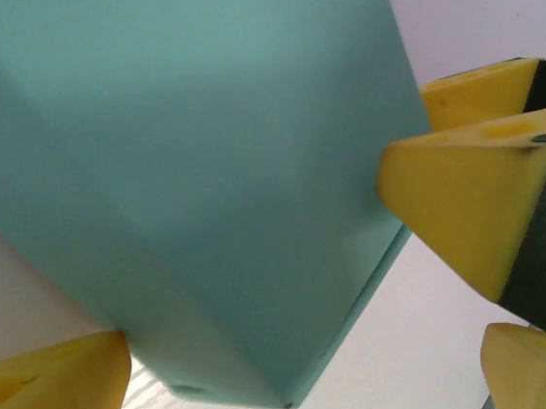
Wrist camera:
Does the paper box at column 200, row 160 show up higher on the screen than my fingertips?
Yes.

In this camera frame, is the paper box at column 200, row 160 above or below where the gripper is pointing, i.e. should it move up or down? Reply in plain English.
Up, in the image.

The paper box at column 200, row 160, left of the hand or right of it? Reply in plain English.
Left, no doubt.

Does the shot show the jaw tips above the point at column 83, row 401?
Yes.

